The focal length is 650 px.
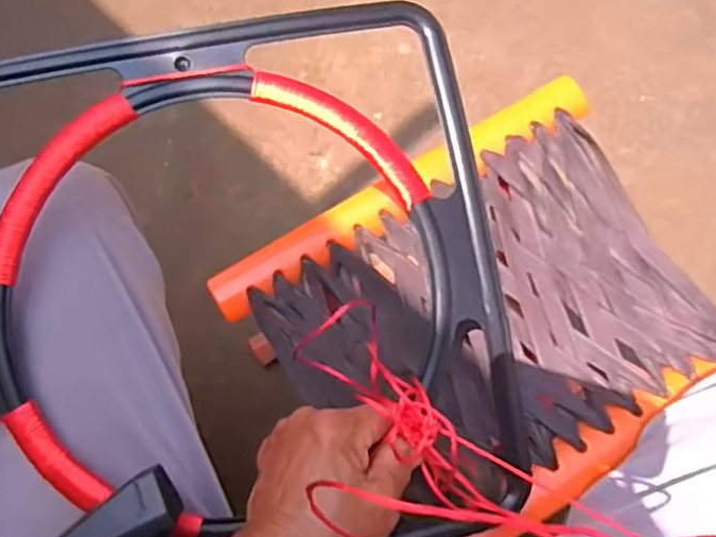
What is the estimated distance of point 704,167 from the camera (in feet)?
2.948

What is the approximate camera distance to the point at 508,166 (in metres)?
0.506

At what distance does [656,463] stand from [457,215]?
0.627ft

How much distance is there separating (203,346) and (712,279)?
639mm

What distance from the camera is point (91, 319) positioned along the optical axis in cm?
38.3

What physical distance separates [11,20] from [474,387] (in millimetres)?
862

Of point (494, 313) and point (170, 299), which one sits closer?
point (494, 313)

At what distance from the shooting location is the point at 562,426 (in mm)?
460

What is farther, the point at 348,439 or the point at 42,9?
the point at 42,9

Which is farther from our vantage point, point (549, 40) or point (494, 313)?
point (549, 40)

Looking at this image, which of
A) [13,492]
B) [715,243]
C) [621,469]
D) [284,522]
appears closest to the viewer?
[284,522]

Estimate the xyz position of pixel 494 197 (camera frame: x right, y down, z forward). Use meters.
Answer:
(0.100, -0.053, 0.498)

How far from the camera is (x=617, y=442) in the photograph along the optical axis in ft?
1.493

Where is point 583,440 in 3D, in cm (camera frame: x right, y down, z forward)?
(14.7, 11.3, 45.7)

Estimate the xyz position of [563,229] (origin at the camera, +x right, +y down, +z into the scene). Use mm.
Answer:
(152, -30, 509)

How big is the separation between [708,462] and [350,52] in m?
0.656

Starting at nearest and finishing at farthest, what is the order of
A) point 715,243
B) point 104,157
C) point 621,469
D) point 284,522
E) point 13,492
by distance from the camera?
point 284,522, point 13,492, point 621,469, point 104,157, point 715,243

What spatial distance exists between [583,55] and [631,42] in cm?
7.1

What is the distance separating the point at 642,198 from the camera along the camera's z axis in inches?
34.50

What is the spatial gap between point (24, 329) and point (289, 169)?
0.517 m

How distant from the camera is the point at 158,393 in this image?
411 millimetres

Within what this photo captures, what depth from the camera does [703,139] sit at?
90.4cm

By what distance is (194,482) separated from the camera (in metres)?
0.422
